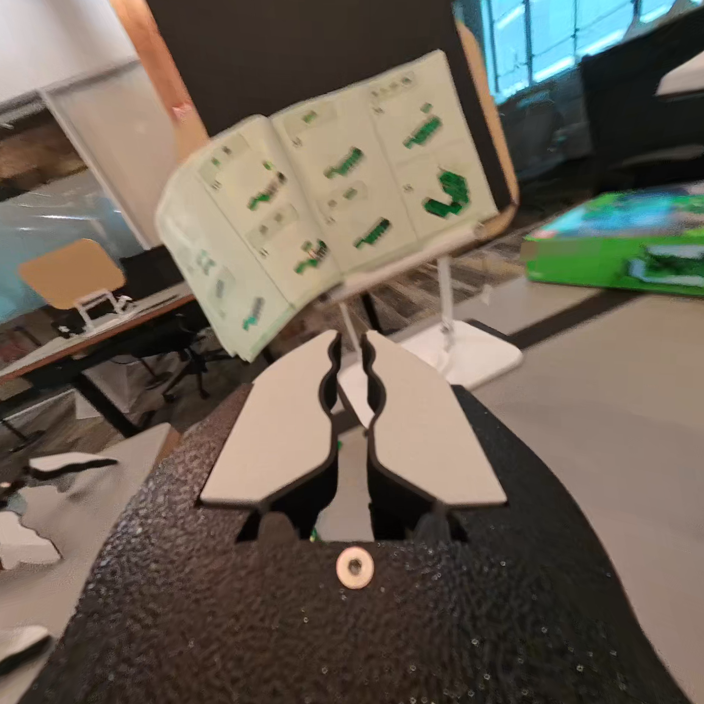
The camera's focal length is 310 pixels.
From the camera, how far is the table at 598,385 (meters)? 0.313
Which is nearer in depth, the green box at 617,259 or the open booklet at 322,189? open booklet
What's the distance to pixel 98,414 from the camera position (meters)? 2.126
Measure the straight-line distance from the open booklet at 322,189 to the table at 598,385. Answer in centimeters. 35.0
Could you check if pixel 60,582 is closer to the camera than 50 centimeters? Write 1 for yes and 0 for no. 1
